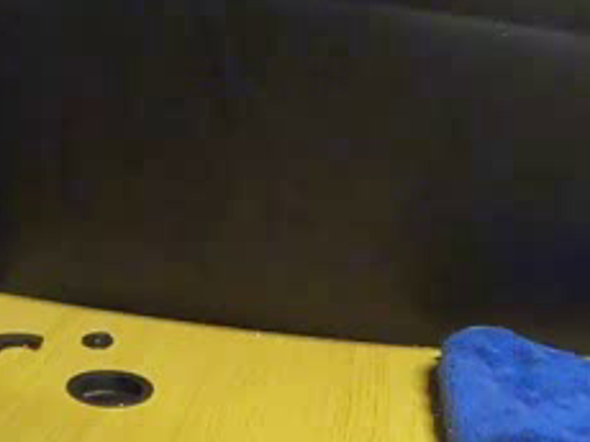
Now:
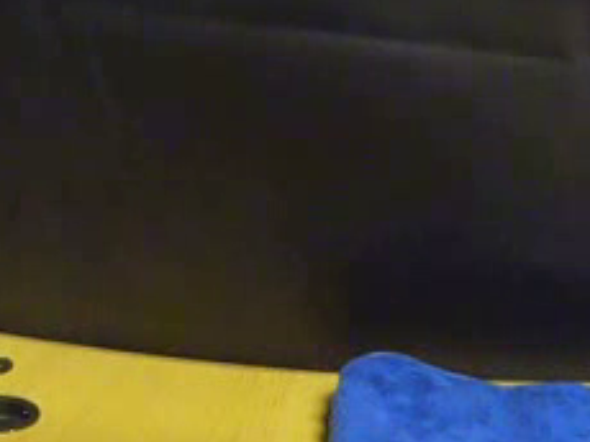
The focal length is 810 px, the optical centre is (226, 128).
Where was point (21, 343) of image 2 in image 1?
[116, 318]
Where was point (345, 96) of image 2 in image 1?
[467, 78]
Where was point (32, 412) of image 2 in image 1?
[143, 386]
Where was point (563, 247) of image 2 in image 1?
out of view
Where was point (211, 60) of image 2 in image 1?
[341, 39]
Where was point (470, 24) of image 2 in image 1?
[587, 13]
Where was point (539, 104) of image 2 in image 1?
out of view
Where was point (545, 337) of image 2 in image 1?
out of view
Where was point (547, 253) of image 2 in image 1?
out of view
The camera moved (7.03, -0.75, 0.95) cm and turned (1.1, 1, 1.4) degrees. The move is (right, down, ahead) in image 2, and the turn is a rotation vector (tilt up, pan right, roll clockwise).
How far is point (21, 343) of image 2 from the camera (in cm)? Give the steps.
Same point in image 1: (116, 318)
Lens distortion: too large to triangulate
Estimated depth ≈ 61.8 cm
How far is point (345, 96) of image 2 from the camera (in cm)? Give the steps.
Same point in image 1: (467, 78)
Lens distortion: too large to triangulate
Estimated depth ≈ 48.5 cm
